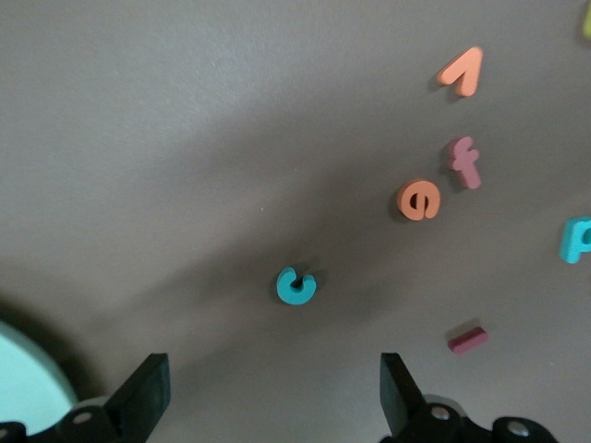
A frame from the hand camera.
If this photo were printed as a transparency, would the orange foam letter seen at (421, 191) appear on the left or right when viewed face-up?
right
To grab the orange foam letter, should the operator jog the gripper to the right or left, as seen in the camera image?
right
